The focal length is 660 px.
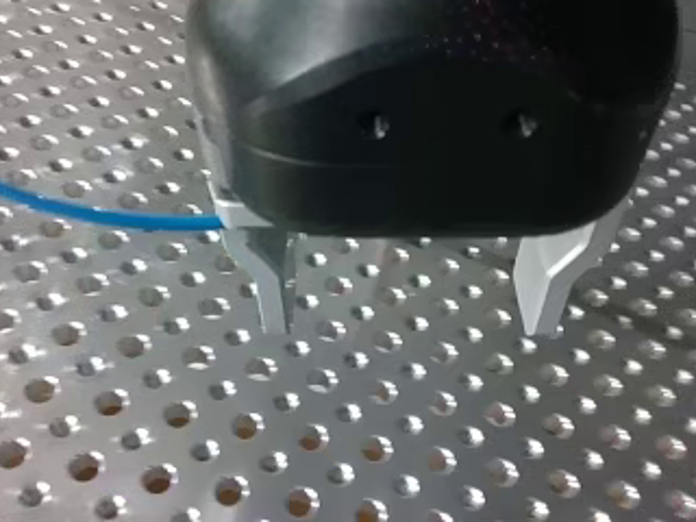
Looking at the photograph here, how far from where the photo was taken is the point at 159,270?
0.225 meters

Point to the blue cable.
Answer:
[48, 205]

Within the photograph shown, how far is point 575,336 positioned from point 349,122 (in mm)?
186

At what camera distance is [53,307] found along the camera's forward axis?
213 millimetres

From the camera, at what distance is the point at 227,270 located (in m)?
0.235

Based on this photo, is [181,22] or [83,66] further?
[181,22]

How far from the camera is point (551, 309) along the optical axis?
0.533ft

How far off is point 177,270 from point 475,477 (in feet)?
0.388

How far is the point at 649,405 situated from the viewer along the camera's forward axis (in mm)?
224

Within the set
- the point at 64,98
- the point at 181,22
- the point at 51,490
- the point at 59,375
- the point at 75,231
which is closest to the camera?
the point at 51,490

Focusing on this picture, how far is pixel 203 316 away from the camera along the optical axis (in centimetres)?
21.7

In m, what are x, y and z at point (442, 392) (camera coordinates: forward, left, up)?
(0.213, -0.031, -0.043)

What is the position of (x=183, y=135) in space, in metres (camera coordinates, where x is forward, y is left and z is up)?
(0.268, 0.066, 0.050)

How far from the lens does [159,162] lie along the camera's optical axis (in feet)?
0.845

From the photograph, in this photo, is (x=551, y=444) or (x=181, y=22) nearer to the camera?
(x=551, y=444)

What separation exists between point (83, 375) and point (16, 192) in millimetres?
75

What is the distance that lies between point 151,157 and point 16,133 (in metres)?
0.049

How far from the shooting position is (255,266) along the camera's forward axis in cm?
15.0
